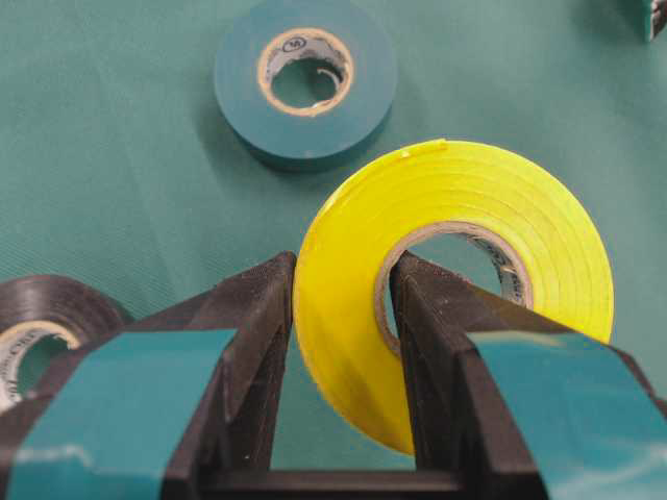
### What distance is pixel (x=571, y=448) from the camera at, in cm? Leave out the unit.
7.3

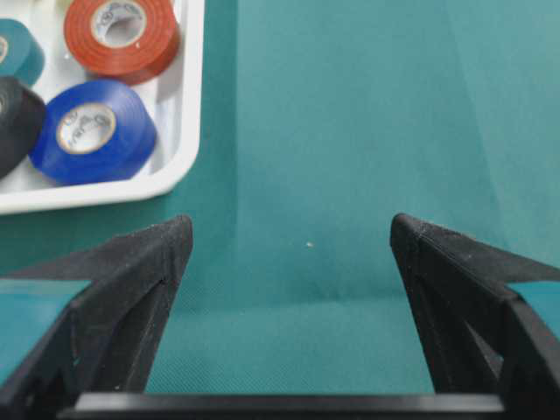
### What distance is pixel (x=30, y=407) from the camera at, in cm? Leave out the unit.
8.6

